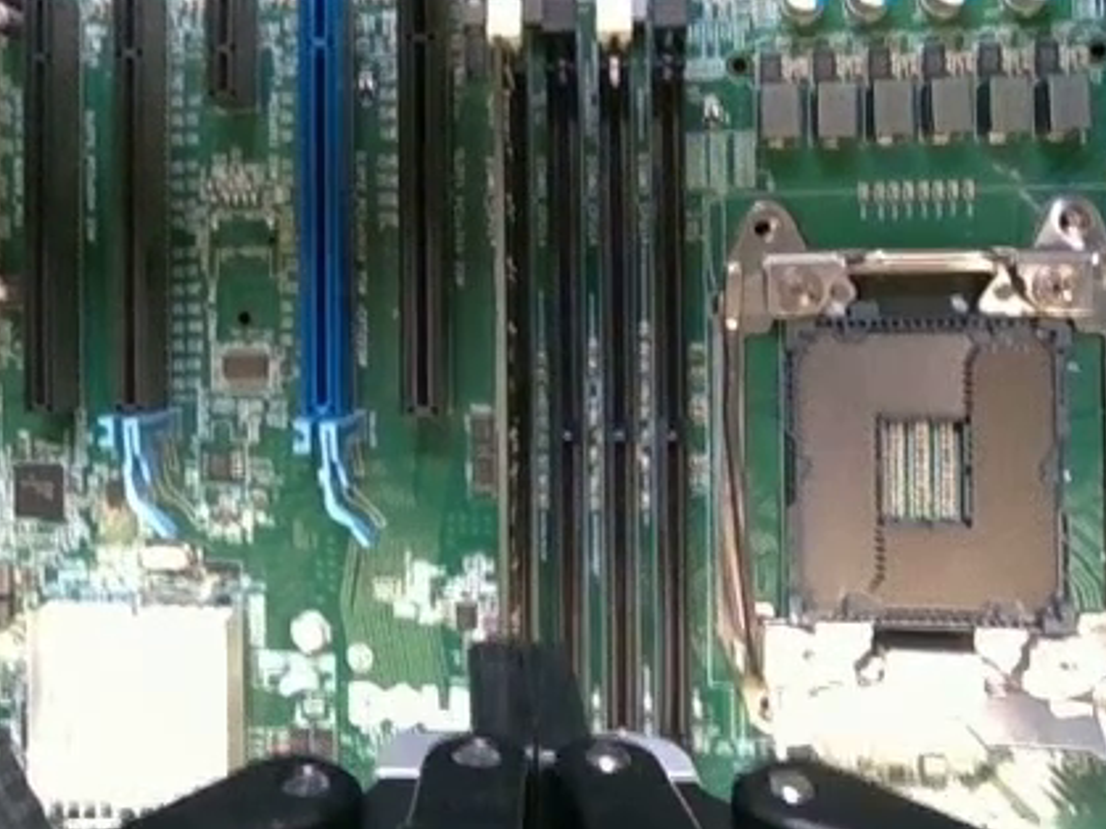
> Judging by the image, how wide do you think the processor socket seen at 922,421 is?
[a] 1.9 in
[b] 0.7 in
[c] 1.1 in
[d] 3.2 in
[a] 1.9 in
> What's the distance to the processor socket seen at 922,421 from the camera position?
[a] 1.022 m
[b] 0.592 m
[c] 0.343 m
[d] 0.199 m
[d] 0.199 m
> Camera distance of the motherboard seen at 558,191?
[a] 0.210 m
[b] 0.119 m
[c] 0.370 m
[a] 0.210 m
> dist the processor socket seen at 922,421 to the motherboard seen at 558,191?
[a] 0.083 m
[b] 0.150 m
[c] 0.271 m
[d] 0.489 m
[a] 0.083 m
